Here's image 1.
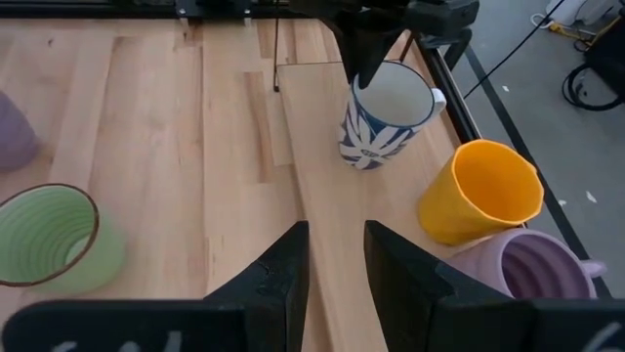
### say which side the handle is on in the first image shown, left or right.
Right.

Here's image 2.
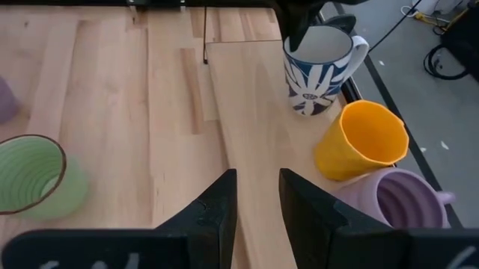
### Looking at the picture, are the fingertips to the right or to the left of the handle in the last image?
Left.

